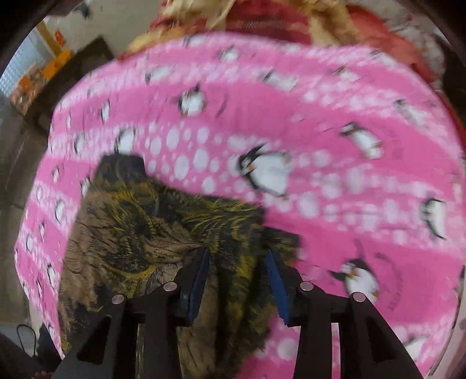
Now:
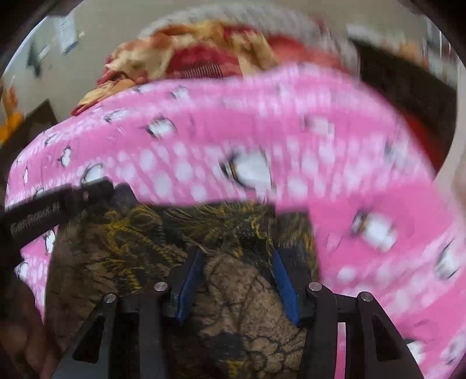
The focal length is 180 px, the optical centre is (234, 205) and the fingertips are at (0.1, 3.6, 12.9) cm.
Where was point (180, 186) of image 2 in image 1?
[195, 173]
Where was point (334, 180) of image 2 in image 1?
[348, 214]
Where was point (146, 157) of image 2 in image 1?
[173, 134]
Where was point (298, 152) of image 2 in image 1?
[324, 168]
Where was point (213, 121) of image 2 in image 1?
[248, 106]
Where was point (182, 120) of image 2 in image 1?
[216, 99]
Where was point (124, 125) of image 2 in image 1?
[160, 90]
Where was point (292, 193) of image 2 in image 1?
[300, 211]
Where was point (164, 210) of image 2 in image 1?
[169, 191]
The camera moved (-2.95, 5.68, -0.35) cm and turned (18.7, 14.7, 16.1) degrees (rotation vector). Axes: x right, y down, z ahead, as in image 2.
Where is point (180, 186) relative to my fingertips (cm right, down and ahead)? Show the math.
In image 1: (195, 173)
Lens distortion: small
With the camera's turn undone = (195, 173) rotated by (-18.7, -14.7, -16.1) degrees = (143, 252)
Disparity in y = 252 - 186 = 66 px
Pixels from centre = 252 - 205 = 47 px
Depth = (focal length · move down - pixels from centre · move ahead) / disparity = (180 · 5.68 - 47 · (-0.35)) / 66 = (1022.4 - (-16.45)) / 66 = 1038.85 / 66 = 15.7 cm
Right of the camera ≈ -4.9 cm
Down from the camera ≈ -1.7 cm
Offset = (right, down, depth) - fingertips = (-4.9, -1.7, 15.7) - (0.1, 3.6, 12.9) = (-5.0, -5.3, 2.8) cm
Between the fingers? no
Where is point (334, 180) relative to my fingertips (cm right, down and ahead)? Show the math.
In image 1: (348, 214)
Lens distortion: large, but it has little effect on this depth
With the camera's turn undone = (348, 214) rotated by (-18.7, -14.7, -16.1) degrees = (301, 246)
Disparity in y = 246 - 180 = 66 px
Pixels from centre = 246 - 205 = 41 px
Depth = (focal length · move down - pixels from centre · move ahead) / disparity = (180 · 5.68 - 41 · (-0.35)) / 66 = (1022.4 - (-14.35)) / 66 = 1036.75 / 66 = 15.7 cm
Right of the camera ≈ 9.9 cm
Down from the camera ≈ -2.4 cm
Offset = (right, down, depth) - fingertips = (9.9, -2.4, 15.7) - (0.1, 3.6, 12.9) = (9.8, -6.0, 2.8) cm
Between the fingers? no
